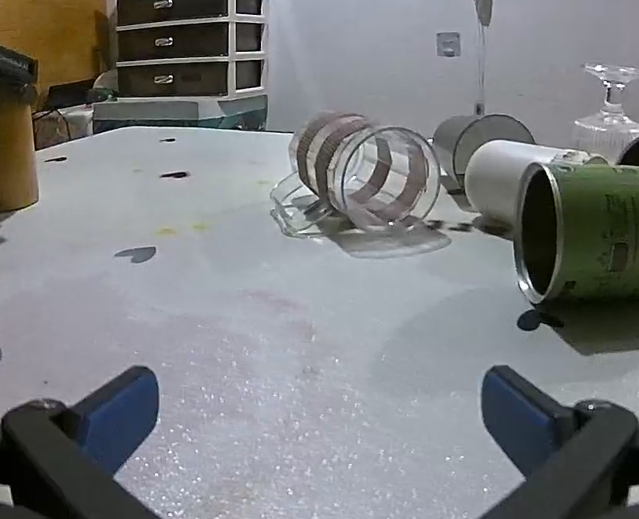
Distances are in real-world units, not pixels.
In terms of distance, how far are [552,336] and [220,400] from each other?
0.153 meters

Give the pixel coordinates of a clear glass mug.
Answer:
[374,177]

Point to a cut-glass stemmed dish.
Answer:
[611, 108]

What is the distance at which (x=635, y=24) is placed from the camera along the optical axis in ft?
3.454

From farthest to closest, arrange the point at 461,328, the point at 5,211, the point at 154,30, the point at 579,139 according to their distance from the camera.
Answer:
the point at 154,30 → the point at 5,211 → the point at 579,139 → the point at 461,328

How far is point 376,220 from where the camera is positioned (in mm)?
411

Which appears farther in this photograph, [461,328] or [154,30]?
[154,30]

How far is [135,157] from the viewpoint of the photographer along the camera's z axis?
27.03 inches

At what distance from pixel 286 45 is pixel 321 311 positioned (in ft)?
4.039

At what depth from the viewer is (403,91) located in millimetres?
1322

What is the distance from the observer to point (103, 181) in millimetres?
575

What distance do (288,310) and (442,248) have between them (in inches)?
5.13

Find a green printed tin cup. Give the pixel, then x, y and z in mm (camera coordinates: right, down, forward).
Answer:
(603, 231), at (134, -12, 254)

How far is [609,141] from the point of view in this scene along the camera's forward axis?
1.300 feet

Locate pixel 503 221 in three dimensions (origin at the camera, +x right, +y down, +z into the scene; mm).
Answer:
(133, -27, 408)

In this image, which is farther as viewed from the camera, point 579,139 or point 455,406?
point 579,139

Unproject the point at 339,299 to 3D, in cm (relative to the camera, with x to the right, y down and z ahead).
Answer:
(1.1, 2.1, 30.7)

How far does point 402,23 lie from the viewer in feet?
4.150

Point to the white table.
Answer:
[235,312]

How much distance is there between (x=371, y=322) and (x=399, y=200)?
0.152 meters

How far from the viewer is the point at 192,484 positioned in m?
0.177
